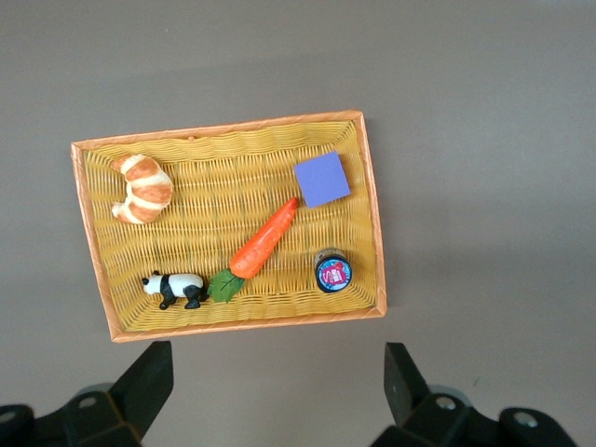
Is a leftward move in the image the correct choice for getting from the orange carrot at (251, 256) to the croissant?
yes
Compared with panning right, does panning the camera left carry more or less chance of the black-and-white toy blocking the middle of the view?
more
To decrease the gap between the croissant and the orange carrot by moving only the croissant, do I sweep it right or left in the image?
right
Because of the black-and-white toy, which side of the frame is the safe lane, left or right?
right
